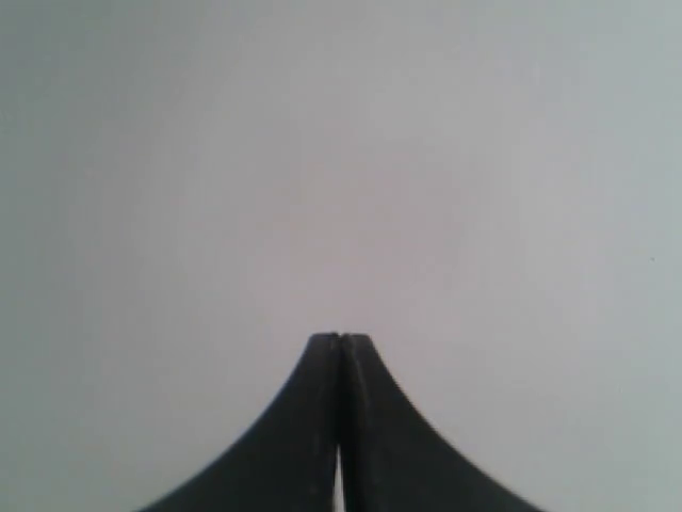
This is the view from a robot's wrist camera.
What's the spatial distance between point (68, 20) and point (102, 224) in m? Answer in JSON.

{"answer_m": 0.221}

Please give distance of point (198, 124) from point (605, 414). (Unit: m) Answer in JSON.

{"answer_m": 0.535}

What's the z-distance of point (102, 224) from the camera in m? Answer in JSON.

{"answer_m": 0.557}

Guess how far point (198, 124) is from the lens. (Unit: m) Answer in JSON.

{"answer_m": 0.566}

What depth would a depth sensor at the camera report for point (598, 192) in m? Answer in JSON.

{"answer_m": 0.578}

